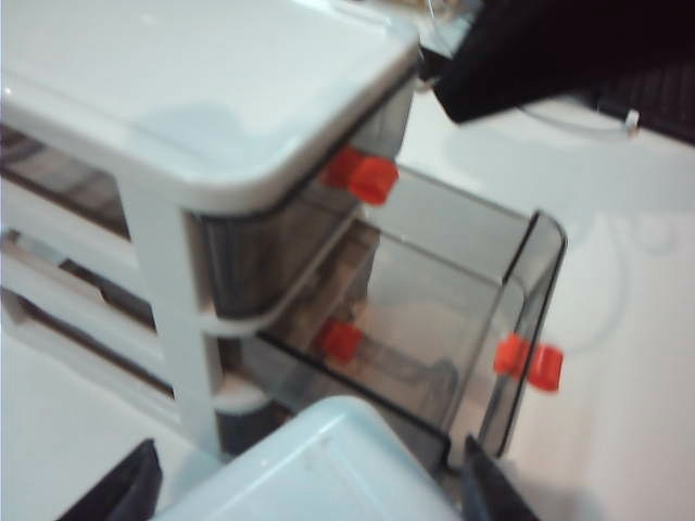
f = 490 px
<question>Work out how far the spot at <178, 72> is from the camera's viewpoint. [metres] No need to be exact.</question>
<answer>I'd say 0.15 metres.</answer>
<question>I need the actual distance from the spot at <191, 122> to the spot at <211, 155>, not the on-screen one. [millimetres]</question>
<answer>The distance is about 15 millimetres.</answer>
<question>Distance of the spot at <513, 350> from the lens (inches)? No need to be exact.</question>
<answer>That's 8 inches.</answer>
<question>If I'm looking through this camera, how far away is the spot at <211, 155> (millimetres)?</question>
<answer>The camera is 123 millimetres from the spot at <211, 155>.</answer>
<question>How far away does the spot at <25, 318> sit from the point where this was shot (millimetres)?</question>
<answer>Somewhere near 244 millimetres.</answer>
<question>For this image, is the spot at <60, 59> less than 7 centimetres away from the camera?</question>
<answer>No</answer>
